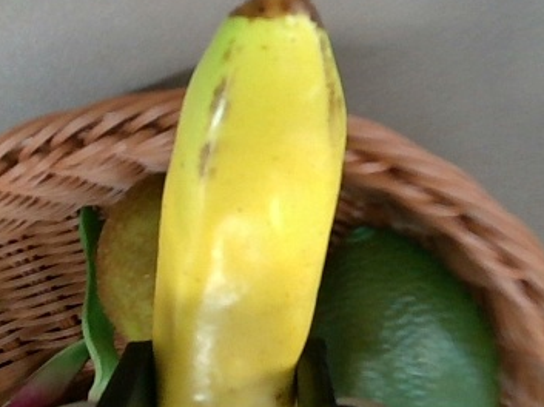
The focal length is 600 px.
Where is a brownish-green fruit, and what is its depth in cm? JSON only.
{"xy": [128, 239], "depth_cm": 20.0}
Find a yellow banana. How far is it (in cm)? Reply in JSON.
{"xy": [255, 170], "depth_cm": 11.8}
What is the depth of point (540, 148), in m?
0.226
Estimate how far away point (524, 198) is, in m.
0.232
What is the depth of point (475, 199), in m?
0.164
